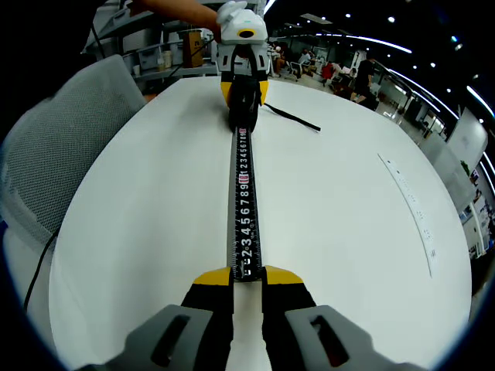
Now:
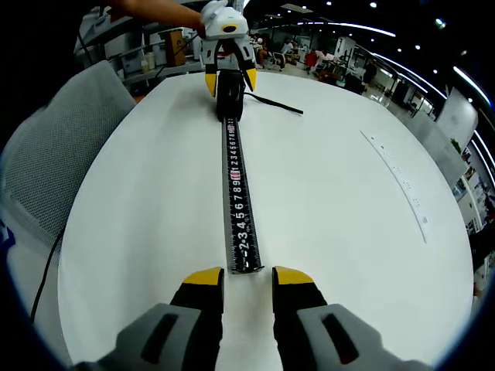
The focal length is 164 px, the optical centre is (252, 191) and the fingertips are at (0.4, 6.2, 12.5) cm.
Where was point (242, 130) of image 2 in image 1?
[254, 140]
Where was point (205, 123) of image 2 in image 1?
[216, 129]
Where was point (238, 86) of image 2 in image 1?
[253, 94]
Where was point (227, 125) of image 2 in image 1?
[239, 129]
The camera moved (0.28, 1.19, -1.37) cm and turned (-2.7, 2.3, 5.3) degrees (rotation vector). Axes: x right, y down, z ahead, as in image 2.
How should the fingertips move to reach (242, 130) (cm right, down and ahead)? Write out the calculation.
Same point in image 1: (254, 140)
Lens distortion: small
With the camera's turn undone = (254, 140) rotated by (2.7, -2.3, -5.3) degrees = (242, 132)
Disparity in y = 132 - 130 = 2 px, too small to triangulate
Depth ~ 25.7 cm
Right of the camera ~ -1.6 cm
Down from the camera ~ -10.1 cm
Offset = (right, down, depth) - fingertips = (-1.6, -10.1, 25.7) - (0.4, 6.2, 12.5) = (-2.0, -16.3, 13.2) cm
Between the fingers? no
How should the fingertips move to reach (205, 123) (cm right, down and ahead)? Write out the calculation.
Same point in image 1: (216, 129)
Lens distortion: small
With the camera's turn undone = (216, 129) rotated by (2.7, -2.3, -5.3) degrees = (202, 123)
Disparity in x = 202 - 205 = -3 px, too small to triangulate
Depth ~ 26.3 cm
Right of the camera ~ -8.2 cm
Down from the camera ~ -12.0 cm
Offset = (right, down, depth) - fingertips = (-8.2, -12.0, 26.3) - (0.4, 6.2, 12.5) = (-8.6, -18.2, 13.8) cm
Between the fingers? no
